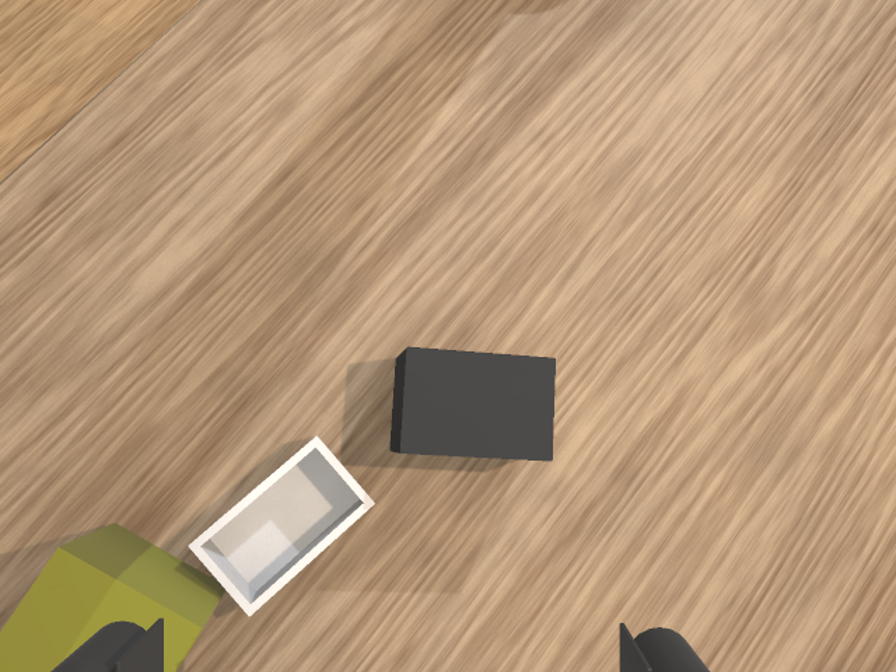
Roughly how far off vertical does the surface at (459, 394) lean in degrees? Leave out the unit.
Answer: 90
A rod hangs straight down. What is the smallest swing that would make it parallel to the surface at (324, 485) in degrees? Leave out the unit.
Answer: 90
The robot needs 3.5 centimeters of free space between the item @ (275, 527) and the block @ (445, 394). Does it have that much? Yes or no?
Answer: No
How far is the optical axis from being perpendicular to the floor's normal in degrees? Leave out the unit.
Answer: 77
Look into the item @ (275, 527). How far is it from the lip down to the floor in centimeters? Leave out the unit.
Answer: 2.4
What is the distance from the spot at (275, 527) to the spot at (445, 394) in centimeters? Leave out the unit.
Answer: 10.1
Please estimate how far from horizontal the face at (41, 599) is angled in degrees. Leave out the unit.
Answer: 0
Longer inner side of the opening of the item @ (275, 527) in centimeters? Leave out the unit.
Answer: 6.1
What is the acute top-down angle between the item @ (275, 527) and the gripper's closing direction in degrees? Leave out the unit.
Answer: 42
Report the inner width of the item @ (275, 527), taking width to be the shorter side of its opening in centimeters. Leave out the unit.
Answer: 3.2
